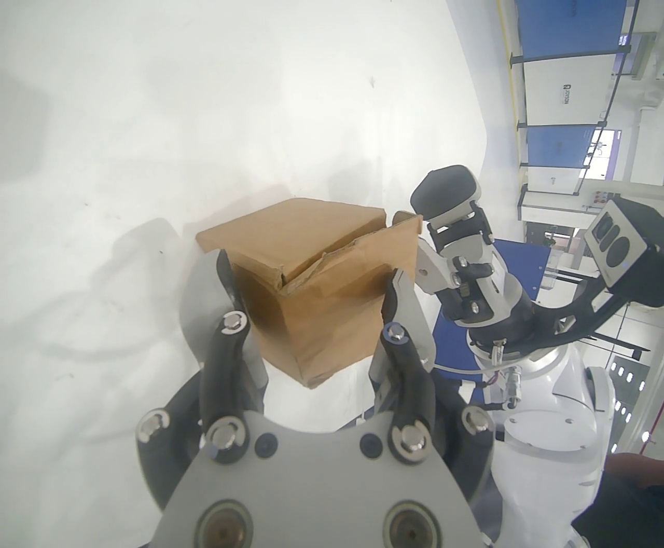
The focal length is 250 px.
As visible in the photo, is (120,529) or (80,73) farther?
(120,529)

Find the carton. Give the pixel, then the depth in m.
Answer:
(300,234), 0.130 m

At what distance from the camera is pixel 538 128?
3456mm

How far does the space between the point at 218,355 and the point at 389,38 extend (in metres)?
0.312

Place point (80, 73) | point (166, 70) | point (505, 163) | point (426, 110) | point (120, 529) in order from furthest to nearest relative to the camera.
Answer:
point (505, 163), point (426, 110), point (120, 529), point (166, 70), point (80, 73)

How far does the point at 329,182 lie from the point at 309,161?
0.096ft

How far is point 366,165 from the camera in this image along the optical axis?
253 millimetres

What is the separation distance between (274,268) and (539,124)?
5.079 m

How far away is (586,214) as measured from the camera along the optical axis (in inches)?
170.67

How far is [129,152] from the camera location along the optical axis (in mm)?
115

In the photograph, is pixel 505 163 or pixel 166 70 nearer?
pixel 166 70

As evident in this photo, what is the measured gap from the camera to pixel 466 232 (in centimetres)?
22.0

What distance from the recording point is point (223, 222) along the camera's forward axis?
0.523ft

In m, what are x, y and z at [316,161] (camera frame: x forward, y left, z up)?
(0.204, 0.005, 0.092)

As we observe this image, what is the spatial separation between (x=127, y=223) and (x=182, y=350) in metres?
0.085

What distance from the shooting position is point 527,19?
2154mm

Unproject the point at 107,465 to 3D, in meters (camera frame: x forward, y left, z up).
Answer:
(0.140, 0.133, -0.119)

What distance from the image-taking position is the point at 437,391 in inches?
3.21
